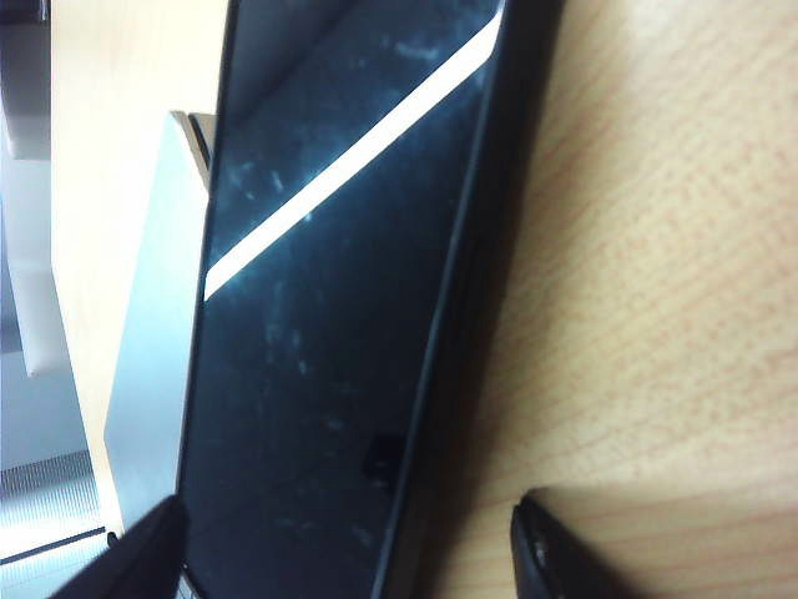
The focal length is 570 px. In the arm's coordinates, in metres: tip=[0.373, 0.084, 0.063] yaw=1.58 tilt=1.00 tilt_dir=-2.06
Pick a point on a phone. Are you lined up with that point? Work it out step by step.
Phone: at (375, 117)
Going straight down, the gripper lands at: (393, 505)
Gap right in the image ≈ -0.006 m
Gap up in the image ≈ 0.067 m
Image right, in the arm's axes = (cos(yaw), sin(yaw)) = (cos(1.58), sin(1.58)) = (-0.009, 1.000)
Image up, in the arm's axes = (-sin(yaw), cos(yaw)) = (-1.000, -0.009)
Move = gap right × image right + gap up × image up = -0.006 × (-0.009, 1.000) + 0.067 × (-1.000, -0.009) = (-0.067, -0.007) m
Goal = tip + move = (0.373, 0.084) + (-0.067, -0.007) = (0.306, 0.077) m
Length of the move = √((-0.067)² + (-0.007)²) = 0.067 m
Lined up (within 0.02 m)? 0.067 ≥ 0.02, so no
